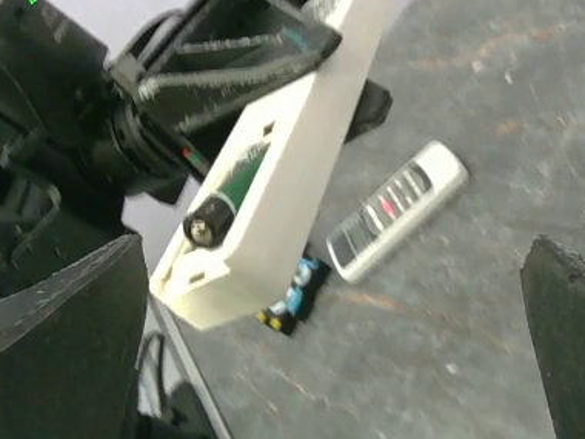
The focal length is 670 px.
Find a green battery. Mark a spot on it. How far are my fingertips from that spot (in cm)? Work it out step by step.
Where the fingertips would meet: pixel (334, 248), depth ≈ 15.0 cm
Green battery: pixel (207, 225), depth ≈ 16.8 cm
Ahead = object depth − fingertip depth = 16.8 − 15.0 = 1.8 cm
Right of the fingertips ≈ -3.2 cm
Down from the fingertips ≈ -0.4 cm
Straight-line distance = √(ahead² + right² + down²) = √(1.8² + (-3.2)² + (-0.4)²) = 3.7 cm
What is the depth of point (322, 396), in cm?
50.0
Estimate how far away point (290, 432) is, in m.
0.499
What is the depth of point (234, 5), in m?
0.273
